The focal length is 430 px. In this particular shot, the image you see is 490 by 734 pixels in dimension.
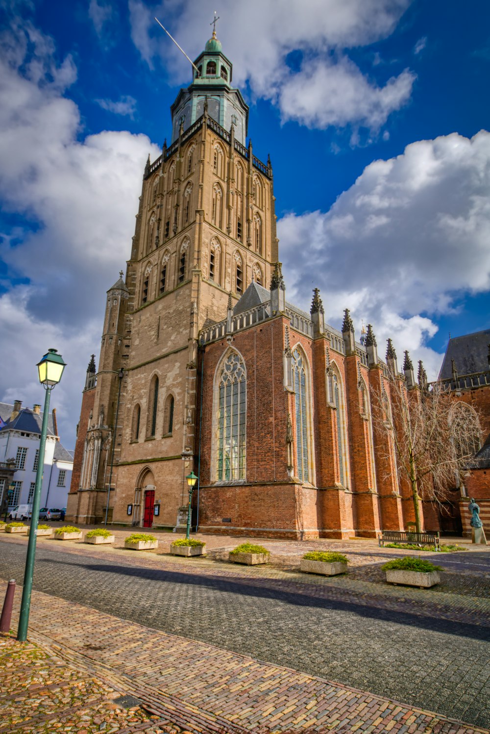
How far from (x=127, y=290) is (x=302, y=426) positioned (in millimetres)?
22098

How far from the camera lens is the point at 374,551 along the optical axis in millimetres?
16219

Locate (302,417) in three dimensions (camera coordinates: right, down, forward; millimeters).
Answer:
(3170, 2830, 23609)

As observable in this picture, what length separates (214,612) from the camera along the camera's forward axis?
7234mm

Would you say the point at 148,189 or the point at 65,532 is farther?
the point at 148,189

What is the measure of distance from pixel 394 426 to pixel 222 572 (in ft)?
66.2

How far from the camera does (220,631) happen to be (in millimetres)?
6223

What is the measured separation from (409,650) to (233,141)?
40.8 m

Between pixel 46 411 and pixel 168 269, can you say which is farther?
pixel 168 269

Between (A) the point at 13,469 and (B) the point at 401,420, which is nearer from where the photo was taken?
(B) the point at 401,420

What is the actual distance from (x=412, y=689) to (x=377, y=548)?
46.6 ft

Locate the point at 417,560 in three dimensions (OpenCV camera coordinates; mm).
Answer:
(4250, 4764, 10492)

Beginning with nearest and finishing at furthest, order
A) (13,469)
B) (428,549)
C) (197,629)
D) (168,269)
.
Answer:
(197,629), (428,549), (168,269), (13,469)

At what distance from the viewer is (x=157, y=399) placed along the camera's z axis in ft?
99.6

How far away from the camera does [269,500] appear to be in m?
21.0

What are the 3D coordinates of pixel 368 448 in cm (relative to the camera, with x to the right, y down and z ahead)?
(765, 503, 2630)

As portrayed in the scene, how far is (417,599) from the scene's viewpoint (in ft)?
28.7

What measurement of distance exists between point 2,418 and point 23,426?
119 inches

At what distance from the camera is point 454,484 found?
32.4 m

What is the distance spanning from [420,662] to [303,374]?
19.9m

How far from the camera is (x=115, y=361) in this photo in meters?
35.6

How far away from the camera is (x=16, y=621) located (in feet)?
22.0

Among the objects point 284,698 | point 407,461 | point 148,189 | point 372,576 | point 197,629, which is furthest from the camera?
point 148,189
